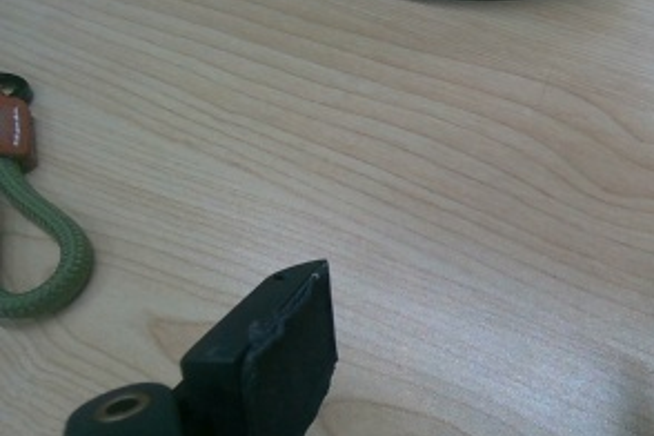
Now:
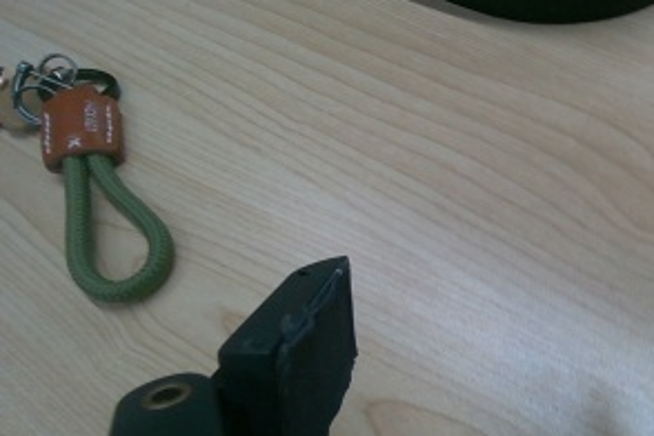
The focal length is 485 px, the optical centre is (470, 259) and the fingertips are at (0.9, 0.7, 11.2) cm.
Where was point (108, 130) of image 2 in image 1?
[15, 133]
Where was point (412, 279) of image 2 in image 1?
[364, 264]
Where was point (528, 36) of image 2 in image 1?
[476, 13]
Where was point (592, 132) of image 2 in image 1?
[549, 100]
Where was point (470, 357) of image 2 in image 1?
[433, 342]
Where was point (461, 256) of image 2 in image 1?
[417, 237]
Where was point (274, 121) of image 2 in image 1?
[207, 113]
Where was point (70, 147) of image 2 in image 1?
out of view
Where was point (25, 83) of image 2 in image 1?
out of view
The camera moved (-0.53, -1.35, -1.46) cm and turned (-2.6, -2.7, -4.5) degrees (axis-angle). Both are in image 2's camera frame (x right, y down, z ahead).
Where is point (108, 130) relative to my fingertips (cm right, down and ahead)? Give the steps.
Match in image 1: (15, 133)
Lens distortion: small
Without the rotation = (15, 133) rotated by (2.6, 2.7, 4.5) degrees = (62, 81)
Shift in y = 81 - 130 = -49 px
Pixels from centre = 81 - 259 = -178 px
Depth = (focal length × move down - pixels from centre × move ahead) / shift = (485 × (-1.35) - (-178) × (-1.46)) / (-49) = (-654.75 - 259.88) / (-49) = -914.63 / (-49) = 18.7 cm
Right of the camera = (x - centre x) × depth / focal length = (108 - 470) × 18.7 / 485 = -14.0 cm
Down from the camera = (y - centre y) × depth / focal length = (130 - 259) × 18.7 / 485 = -5.0 cm
From the fingertips = (right, down, depth) - fingertips = (-14.0, -5.0, 18.7) - (0.9, 0.7, 11.2) = (-14.9, -5.7, 7.5) cm
If I closed now, would that point be between the fingertips? no
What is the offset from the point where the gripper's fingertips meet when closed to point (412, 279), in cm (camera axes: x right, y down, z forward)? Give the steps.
Match in image 1: (364, 264)
Lens distortion: small
Without the rotation = (364, 264) rotated by (2.6, 2.7, 4.5) degrees = (388, 235)
Shift in y = 235 - 279 = -44 px
Pixels from centre = 235 - 259 = -24 px
Depth = (focal length × move down - pixels from centre × move ahead) / shift = (485 × (-1.35) - (-24) × (-1.46)) / (-44) = (-654.75 - 35.04) / (-44) = -689.79 / (-44) = 15.7 cm
Right of the camera = (x - centre x) × depth / focal length = (412 - 470) × 15.7 / 485 = -1.9 cm
Down from the camera = (y - centre y) × depth / focal length = (279 - 259) × 15.7 / 485 = 0.6 cm
From the fingertips = (right, down, depth) - fingertips = (-1.9, 0.6, 15.7) - (0.9, 0.7, 11.2) = (-2.8, -0.1, 4.5) cm
If I closed now, would that point be between the fingertips? no
